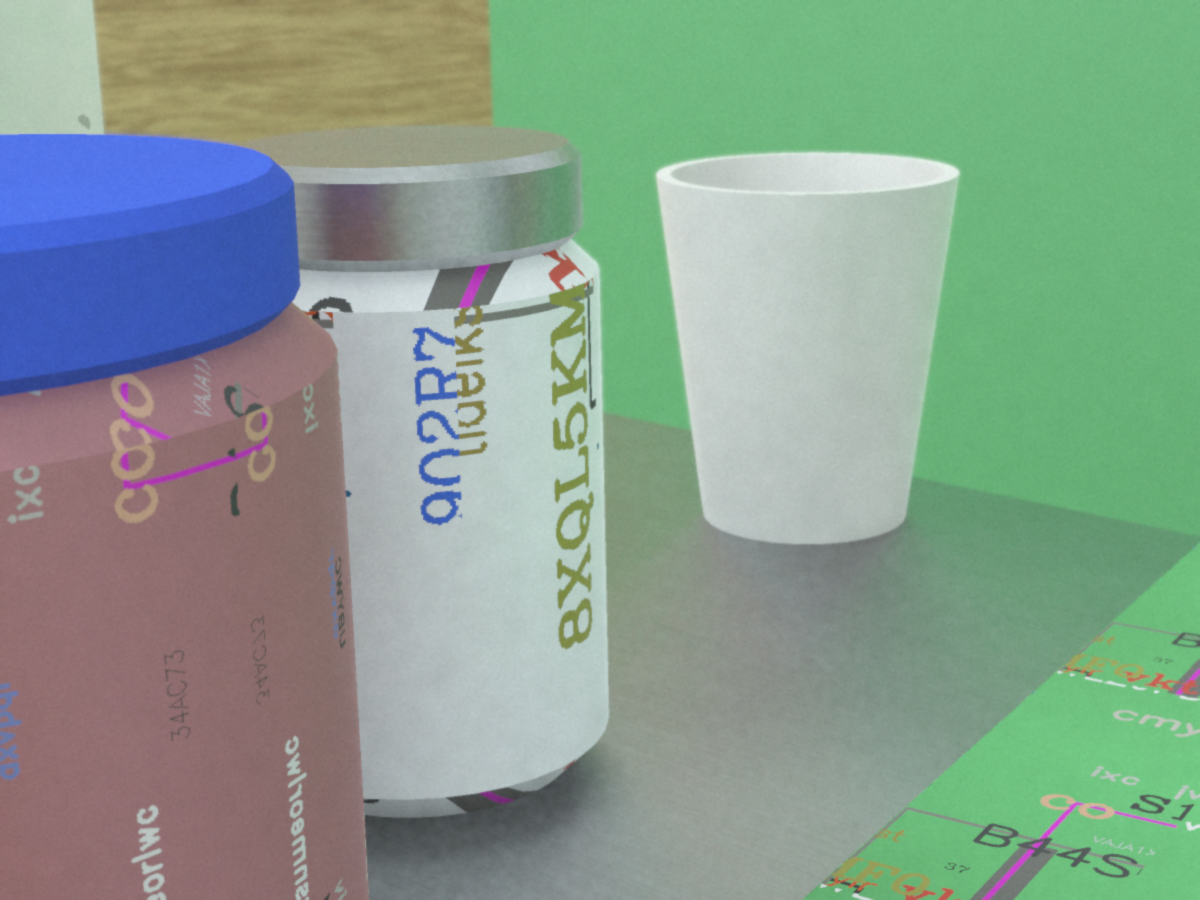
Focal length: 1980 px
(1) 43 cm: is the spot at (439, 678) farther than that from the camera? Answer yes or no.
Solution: no
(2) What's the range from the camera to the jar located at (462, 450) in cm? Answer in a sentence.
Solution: The range from the camera to the jar located at (462, 450) is 29.0 cm.
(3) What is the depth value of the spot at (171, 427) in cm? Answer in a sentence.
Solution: The spot at (171, 427) sits 17.9 cm from the camera.
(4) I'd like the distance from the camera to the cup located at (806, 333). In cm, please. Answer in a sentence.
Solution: The z-distance from the camera to the cup located at (806, 333) is 41.7 cm.
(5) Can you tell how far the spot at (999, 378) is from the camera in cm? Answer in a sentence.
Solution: From where the picture was taken, the spot at (999, 378) is about 86.7 cm away.
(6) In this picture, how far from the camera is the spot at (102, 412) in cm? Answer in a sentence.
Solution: As far as I can tell, the spot at (102, 412) is 17.7 cm from the camera.
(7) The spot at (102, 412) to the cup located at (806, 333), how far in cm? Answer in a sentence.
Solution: Between the spot at (102, 412) and the cup located at (806, 333), the distance is 25.7 cm.
